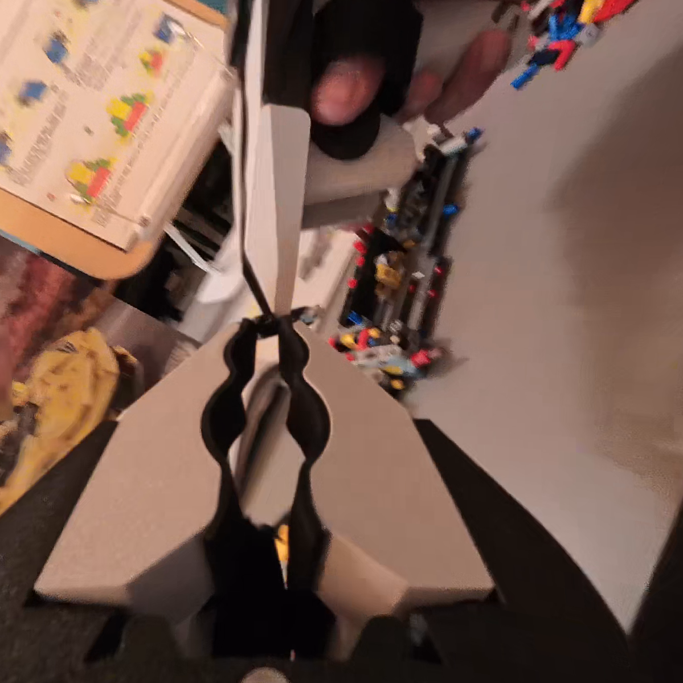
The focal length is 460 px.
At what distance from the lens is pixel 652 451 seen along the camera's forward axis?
0.157 m

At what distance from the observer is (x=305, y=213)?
0.609 feet

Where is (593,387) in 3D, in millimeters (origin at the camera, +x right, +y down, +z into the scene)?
(89, 18, 181)

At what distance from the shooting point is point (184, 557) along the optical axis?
6.3 centimetres

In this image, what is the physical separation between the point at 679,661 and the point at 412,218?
0.828 feet

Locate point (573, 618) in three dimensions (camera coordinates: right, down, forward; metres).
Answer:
(0.030, 0.037, 0.064)

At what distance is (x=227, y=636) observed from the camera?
16.6cm

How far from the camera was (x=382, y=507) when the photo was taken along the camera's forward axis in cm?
7.7

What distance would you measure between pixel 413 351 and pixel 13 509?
199 millimetres

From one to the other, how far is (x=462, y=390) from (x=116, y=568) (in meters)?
0.186

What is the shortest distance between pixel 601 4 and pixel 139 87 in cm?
44.7

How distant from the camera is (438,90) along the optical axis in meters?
0.198

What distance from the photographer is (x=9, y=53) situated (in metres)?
0.495

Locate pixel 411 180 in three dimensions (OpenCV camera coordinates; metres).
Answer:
(0.041, -0.102, 0.316)

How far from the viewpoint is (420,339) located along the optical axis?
0.264m

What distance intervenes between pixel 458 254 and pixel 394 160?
123mm

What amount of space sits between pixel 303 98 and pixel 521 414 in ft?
0.465

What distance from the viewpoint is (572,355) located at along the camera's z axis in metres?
0.194
